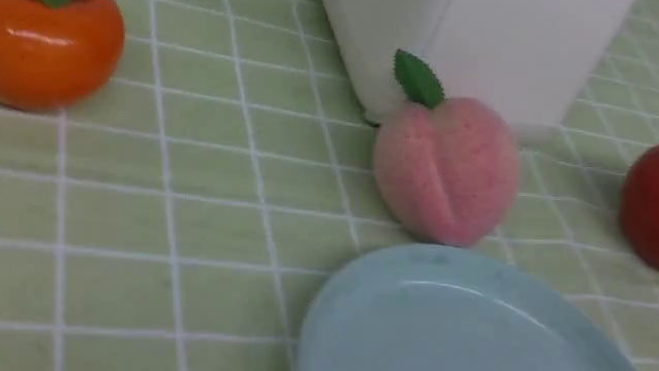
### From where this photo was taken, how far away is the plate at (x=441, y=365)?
Its depth is about 41.9 cm.

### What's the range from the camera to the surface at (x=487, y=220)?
The depth is 44.8 cm.

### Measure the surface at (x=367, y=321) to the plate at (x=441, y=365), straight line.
I get 3.8 cm.

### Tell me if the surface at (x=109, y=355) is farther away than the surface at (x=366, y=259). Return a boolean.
False

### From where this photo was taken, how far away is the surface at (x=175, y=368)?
Depth: 38.0 cm.

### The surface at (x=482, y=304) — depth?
The depth is 45.2 cm.

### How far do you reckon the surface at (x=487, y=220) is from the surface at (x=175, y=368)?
Approximately 16.3 cm.

